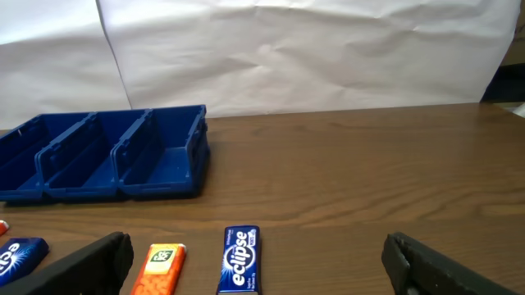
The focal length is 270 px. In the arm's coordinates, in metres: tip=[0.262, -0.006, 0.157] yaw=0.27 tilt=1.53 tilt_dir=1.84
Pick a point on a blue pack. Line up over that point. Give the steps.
Blue pack: at (239, 260)
Where the gripper would land: below the picture
Offset right in the picture ≈ -0.031 m
Offset up in the picture ≈ 0.100 m
Picture right, in the arm's axes = (cos(yaw), sin(yaw)) = (cos(0.27), sin(0.27)) = (0.964, 0.267)
Picture up, in the arm's axes = (-sin(yaw), cos(yaw)) = (-0.267, 0.964)
Move = offset right × picture right + offset up × picture up = -0.031 × (0.964, 0.267) + 0.100 × (-0.267, 0.964) = (-0.057, 0.088) m
Goal = tip + move = (0.262, -0.006) + (-0.057, 0.088) = (0.205, 0.082) m
Length of the move = √((-0.057)² + 0.088²) = 0.105 m
Lined up already (within 0.02 m)? 0.105 ≥ 0.02, so no
